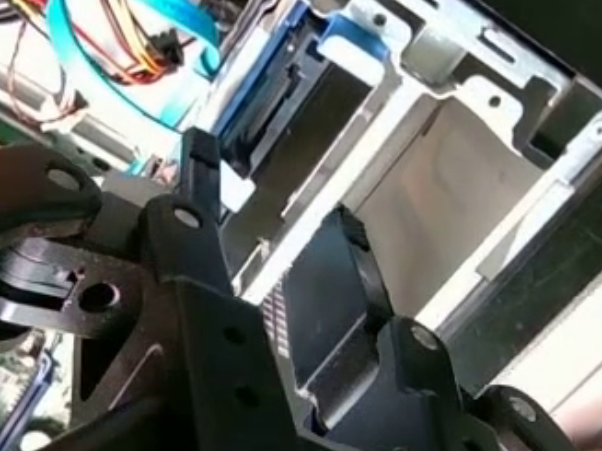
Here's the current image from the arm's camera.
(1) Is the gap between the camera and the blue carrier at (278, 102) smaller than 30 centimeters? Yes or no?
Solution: Yes.
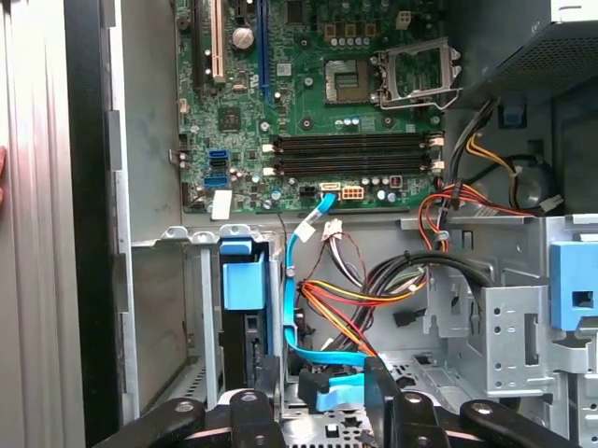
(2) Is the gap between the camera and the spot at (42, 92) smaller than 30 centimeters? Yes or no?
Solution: No.
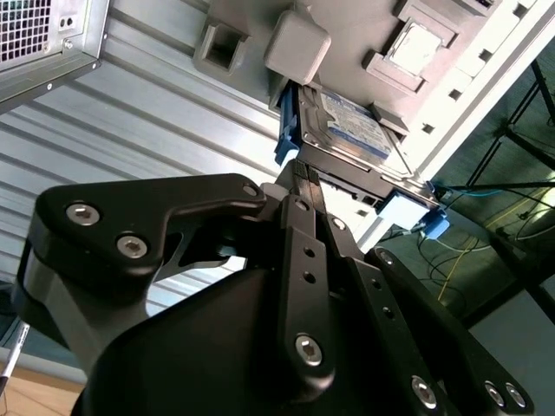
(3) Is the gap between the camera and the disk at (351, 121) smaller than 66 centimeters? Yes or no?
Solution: Yes.
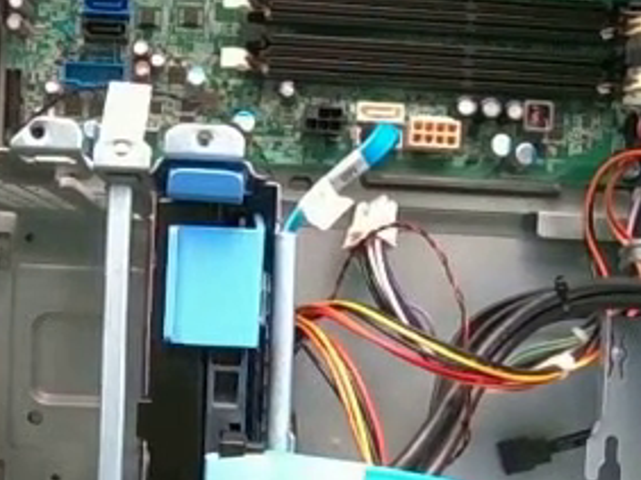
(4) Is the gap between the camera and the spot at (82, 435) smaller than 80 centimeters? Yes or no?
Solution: Yes.
